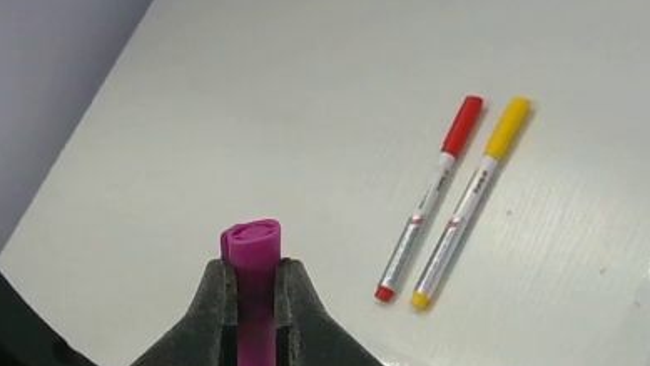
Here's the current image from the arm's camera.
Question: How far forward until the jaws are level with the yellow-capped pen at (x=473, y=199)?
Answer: The approach-axis offset between the TCP and the yellow-capped pen at (x=473, y=199) is 16.3 cm.

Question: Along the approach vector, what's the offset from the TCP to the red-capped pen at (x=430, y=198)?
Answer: Moving straight along its axis, the tool tip reaches the level of the red-capped pen at (x=430, y=198) after 17.4 cm.

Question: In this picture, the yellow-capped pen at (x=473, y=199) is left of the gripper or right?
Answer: In this image, the yellow-capped pen at (x=473, y=199) sits on the gripper's right.

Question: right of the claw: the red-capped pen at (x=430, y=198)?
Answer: Yep

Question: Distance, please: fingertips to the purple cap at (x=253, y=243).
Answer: The separation between the fingertips and the purple cap at (x=253, y=243) measures 1.5 cm.

